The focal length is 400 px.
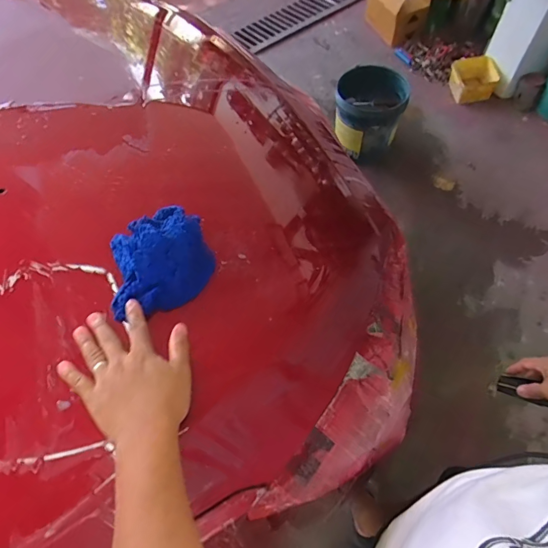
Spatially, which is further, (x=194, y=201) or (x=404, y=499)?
(x=404, y=499)

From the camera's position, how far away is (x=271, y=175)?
1.150 meters

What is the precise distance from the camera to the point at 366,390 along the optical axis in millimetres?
583

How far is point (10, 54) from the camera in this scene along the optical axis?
2.705 feet

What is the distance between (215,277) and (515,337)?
4.570 ft

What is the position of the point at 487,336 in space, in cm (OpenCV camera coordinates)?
(81.2, 23.7, 152.0)

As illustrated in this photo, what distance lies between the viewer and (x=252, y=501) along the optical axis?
0.495 meters

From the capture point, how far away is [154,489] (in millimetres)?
354

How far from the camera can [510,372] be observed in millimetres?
731

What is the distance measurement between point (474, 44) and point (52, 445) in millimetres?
2699

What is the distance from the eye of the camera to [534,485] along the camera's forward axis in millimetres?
342

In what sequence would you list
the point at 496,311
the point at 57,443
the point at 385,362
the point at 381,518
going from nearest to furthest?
1. the point at 57,443
2. the point at 385,362
3. the point at 381,518
4. the point at 496,311

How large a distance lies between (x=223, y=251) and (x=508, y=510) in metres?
0.457

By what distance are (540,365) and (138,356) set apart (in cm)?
64.5

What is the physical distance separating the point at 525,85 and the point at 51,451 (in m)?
2.544

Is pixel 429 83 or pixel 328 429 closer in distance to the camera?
pixel 328 429

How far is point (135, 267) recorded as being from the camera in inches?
21.15

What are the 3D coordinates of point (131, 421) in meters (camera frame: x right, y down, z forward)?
(-0.141, 0.145, 0.397)

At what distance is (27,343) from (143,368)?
0.541 ft

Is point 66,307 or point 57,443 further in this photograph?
point 66,307

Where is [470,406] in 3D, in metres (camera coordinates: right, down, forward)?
(0.699, 0.471, 1.426)

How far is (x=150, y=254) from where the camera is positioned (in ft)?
1.751

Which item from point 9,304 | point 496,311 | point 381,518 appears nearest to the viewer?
point 9,304
